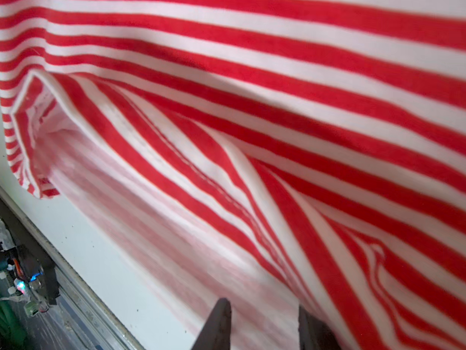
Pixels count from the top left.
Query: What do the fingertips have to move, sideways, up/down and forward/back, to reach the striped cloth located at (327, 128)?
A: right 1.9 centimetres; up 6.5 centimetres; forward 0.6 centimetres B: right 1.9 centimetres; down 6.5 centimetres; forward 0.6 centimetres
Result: A
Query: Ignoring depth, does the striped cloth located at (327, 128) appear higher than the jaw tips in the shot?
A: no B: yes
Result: B
